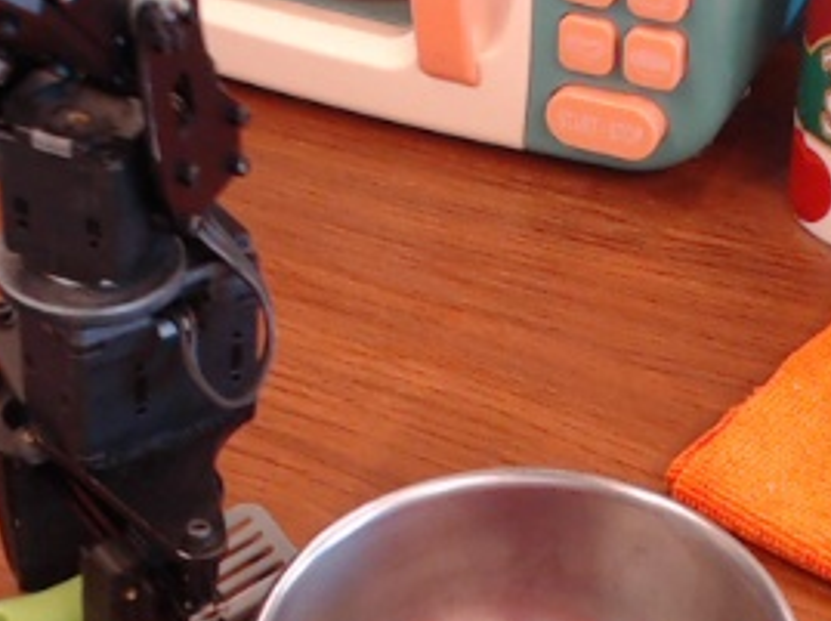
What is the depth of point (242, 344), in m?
0.420
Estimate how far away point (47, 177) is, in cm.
37.1
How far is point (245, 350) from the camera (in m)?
0.422
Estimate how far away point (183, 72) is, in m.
0.361
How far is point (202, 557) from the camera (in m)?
0.399
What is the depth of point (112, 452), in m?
0.416
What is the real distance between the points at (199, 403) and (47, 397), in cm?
3.3
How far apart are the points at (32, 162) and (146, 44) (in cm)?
4.1
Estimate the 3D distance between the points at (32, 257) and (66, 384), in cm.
2.9
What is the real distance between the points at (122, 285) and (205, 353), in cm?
3.4
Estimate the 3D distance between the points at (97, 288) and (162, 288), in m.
0.013
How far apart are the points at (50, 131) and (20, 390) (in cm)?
8.2
